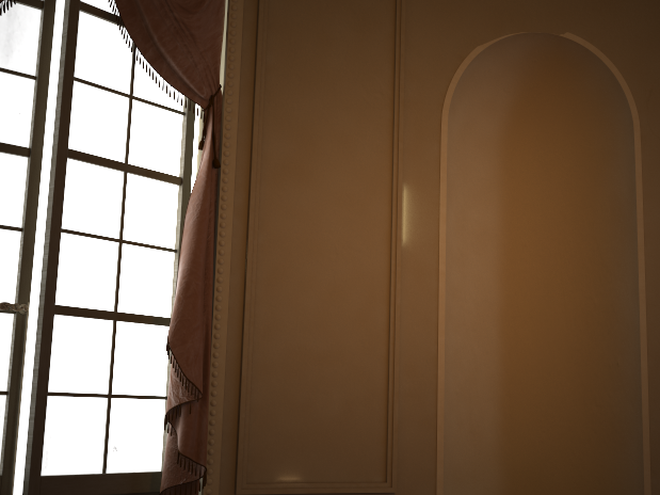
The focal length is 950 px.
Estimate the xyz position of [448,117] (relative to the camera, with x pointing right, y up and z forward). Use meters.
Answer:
(0.57, 0.63, 4.55)

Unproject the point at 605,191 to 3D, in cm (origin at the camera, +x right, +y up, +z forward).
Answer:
(137, 28, 462)

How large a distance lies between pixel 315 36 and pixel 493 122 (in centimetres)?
109

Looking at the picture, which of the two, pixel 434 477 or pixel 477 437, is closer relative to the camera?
pixel 434 477

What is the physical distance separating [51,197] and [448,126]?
188 centimetres

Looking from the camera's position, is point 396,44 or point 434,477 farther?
point 396,44

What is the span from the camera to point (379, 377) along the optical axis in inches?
163

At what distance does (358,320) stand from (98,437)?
1174 millimetres

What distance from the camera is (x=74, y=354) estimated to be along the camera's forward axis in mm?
3778

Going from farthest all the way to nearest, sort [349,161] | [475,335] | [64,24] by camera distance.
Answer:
[475,335] > [349,161] > [64,24]

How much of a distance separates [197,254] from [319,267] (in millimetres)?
565

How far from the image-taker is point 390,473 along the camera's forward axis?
4072 millimetres

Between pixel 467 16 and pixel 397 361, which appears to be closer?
pixel 397 361

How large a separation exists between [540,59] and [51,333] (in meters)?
2.67

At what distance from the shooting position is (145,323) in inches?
158

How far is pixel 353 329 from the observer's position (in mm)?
4155

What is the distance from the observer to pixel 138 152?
4093 mm

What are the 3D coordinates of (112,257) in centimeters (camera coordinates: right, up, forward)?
(-88, -4, 395)

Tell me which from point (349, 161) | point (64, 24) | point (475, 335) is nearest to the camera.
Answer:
point (64, 24)

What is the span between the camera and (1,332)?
371 cm

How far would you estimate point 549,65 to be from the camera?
4.72m

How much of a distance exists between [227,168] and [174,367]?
0.87 m

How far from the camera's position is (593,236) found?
4.65 m
